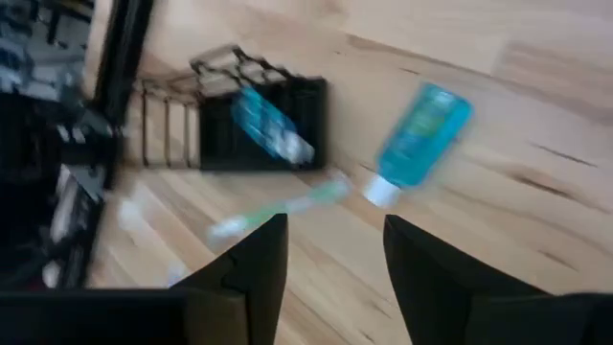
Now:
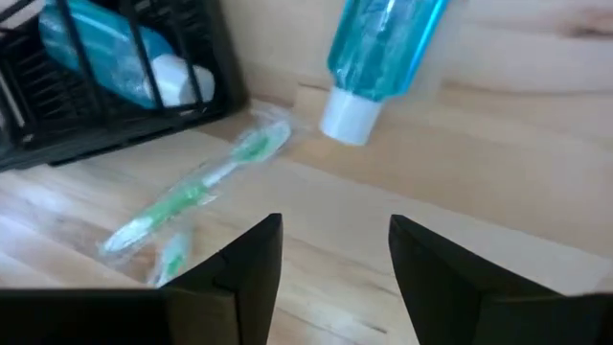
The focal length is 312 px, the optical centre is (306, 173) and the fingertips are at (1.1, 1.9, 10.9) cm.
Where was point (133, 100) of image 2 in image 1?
[267, 151]
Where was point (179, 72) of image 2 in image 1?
[296, 143]
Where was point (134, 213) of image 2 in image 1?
[236, 214]
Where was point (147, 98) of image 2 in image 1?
[275, 151]
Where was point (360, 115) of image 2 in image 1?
[388, 192]
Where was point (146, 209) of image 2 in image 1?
[245, 214]
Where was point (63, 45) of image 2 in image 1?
[241, 114]
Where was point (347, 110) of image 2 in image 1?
[381, 188]
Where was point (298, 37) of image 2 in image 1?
[364, 139]
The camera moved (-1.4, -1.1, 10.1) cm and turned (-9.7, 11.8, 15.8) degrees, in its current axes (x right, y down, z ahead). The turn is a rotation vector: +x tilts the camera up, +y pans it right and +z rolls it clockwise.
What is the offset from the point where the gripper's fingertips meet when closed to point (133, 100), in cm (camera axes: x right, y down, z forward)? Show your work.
In image 1: (267, 151)
Lens distortion: small
Without the rotation = (267, 151) rotated by (9.7, -11.8, -15.8) degrees = (185, 117)
Parallax in x = 185 − 133 = 52 px
Pixels from centre = 185 − 306 = -121 px
Depth = (focal length × move right − pixels from centre × move ahead) ÷ parallax = (312 × (-1.4) − (-121) × 10.1) ÷ 52 = (-436.8 − (-1222.1)) ÷ 52 = 785.3 ÷ 52 = 15.1 cm
Right of the camera = (x − centre x) × depth ÷ focal length = (133 − 306) × 15.1 ÷ 312 = -8.4 cm
Down from the camera = (y − centre y) × depth ÷ focal length = (100 − 173) × 15.1 ÷ 312 = -3.5 cm
From the fingertips = (right, down, depth) − fingertips = (-8.4, -3.5, 15.1) − (1.1, 1.9, 10.9) = (-9.5, -5.4, 4.2) cm
If I closed now, would that point be between the fingertips? no
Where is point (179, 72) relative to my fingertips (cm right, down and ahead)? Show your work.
In image 1: (296, 143)
Lens distortion: small
Without the rotation = (296, 143) rotated by (9.7, -11.8, -15.8) degrees = (214, 100)
Parallax in x = 214 − 179 = 35 px
Pixels from centre = 214 − 306 = -92 px
Depth = (focal length × move right − pixels from centre × move ahead) ÷ parallax = (312 × (-1.4) − (-92) × 10.1) ÷ 35 = (-436.8 − (-929.2)) ÷ 35 = 492.4 ÷ 35 = 14.1 cm
Right of the camera = (x − centre x) × depth ÷ focal length = (179 − 306) × 14.1 ÷ 312 = -5.7 cm
Down from the camera = (y − centre y) × depth ÷ focal length = (72 − 173) × 14.1 ÷ 312 = -4.6 cm
From the fingertips = (right, down, depth) − fingertips = (-5.7, -4.6, 14.1) − (1.1, 1.9, 10.9) = (-6.8, -6.5, 3.2) cm
If I closed now, would that point be between the fingertips? no
